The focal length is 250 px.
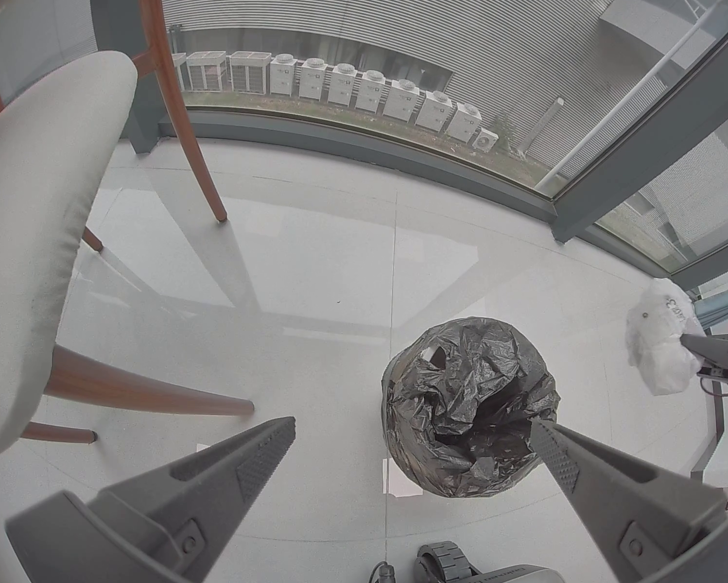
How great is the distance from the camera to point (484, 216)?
72.9cm

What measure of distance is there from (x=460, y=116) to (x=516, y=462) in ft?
2.741

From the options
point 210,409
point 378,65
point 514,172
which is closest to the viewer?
point 210,409

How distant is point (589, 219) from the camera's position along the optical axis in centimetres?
64.5

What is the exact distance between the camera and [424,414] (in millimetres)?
258

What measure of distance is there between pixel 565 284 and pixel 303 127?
97.8 centimetres

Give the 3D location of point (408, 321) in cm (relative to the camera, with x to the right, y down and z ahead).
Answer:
(9.7, 6.7, 54.5)

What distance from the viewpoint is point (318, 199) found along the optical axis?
0.621m

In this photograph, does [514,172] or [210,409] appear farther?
[514,172]

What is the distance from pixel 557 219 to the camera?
76.5 cm

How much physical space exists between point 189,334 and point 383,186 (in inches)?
23.33

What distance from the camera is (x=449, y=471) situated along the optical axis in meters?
0.226

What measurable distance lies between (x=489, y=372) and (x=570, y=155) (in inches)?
33.08

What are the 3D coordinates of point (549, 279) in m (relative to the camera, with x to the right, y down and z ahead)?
(0.605, -0.043, 0.695)

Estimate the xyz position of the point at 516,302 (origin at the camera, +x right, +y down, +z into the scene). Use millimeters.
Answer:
(426, 29, 629)

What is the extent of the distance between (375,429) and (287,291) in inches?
12.81

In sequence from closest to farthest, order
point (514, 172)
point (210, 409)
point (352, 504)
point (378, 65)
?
point (210, 409) < point (352, 504) < point (378, 65) < point (514, 172)

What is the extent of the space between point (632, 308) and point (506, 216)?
2.723 feet

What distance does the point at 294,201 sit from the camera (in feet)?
1.985

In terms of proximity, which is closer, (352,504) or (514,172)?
(352,504)

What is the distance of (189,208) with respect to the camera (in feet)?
1.775

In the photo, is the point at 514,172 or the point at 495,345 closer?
the point at 495,345

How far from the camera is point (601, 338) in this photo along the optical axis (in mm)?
654
